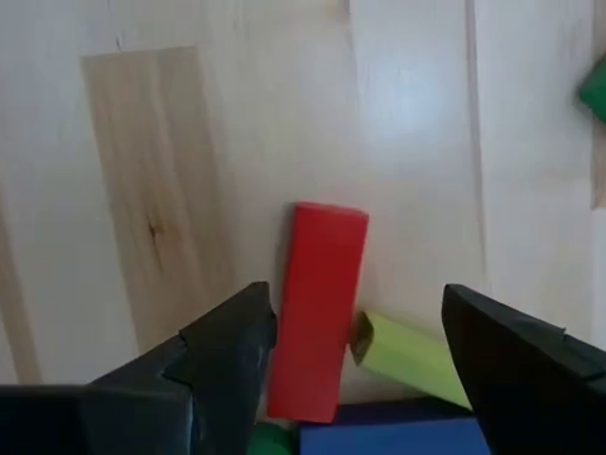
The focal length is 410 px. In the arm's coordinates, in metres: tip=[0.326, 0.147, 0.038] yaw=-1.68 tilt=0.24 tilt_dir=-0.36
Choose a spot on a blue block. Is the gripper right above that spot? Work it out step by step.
Blue block: pixel (393, 435)
Spot straight below the gripper: (351, 275)
Gap right in the image ≈ 0.016 m
Gap up in the image ≈ -0.060 m
Image right, in the arm's axes = (cos(yaw), sin(yaw)) = (cos(-1.68), sin(-1.68)) = (-0.109, -0.994)
Image up, in the arm's axes = (-sin(yaw), cos(yaw)) = (0.994, -0.109)
Move = gap right · image right + gap up · image up = 0.016 · (-0.109, -0.994) + (-0.060) · (0.994, -0.109) = (-0.061, -0.009) m
New position = tip + move = (0.326, 0.147) + (-0.061, -0.009) = (0.265, 0.138) m
Distance to move = √((-0.061)² + (-0.009)²) = 0.062 m
Lined up (within 0.02 m)? 0.062 ≥ 0.02, so no
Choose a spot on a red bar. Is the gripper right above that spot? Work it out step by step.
Red bar: pixel (317, 310)
Spot straight below the gripper: (351, 275)
Gap right in the image ≈ -0.012 m
Gap up in the image ≈ -0.011 m
Image right, in the arm's axes = (cos(yaw), sin(yaw)) = (cos(-1.68), sin(-1.68)) = (-0.109, -0.994)
Image up, in the arm's axes = (-sin(yaw), cos(yaw)) = (0.994, -0.109)
Move = gap right · image right + gap up · image up = -0.012 · (-0.109, -0.994) + (-0.011) · (0.994, -0.109) = (-0.010, 0.013) m
New position = tip + move = (0.326, 0.147) + (-0.010, 0.013) = (0.316, 0.160) m
Distance to move = √((-0.010)² + 0.013²) = 0.016 m
Lined up (within 0.02 m)? 0.016 < 0.02, so yes
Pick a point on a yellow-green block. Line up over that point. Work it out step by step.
Yellow-green block: pixel (412, 360)
Spot straight below the gripper: (351, 275)
Gap right in the image ≈ 0.019 m
Gap up in the image ≈ -0.027 m
Image right, in the arm's axes = (cos(yaw), sin(yaw)) = (cos(-1.68), sin(-1.68)) = (-0.109, -0.994)
Image up, in the arm's axes = (-sin(yaw), cos(yaw)) = (0.994, -0.109)
Move = gap right · image right + gap up · image up = 0.019 · (-0.109, -0.994) + (-0.027) · (0.994, -0.109) = (-0.029, -0.016) m
New position = tip + move = (0.326, 0.147) + (-0.029, -0.016) = (0.297, 0.131) m
Distance to move = √((-0.029)² + (-0.016)²) = 0.033 m
Lined up already (within 0.02 m)? 0.033 ≥ 0.02, so no
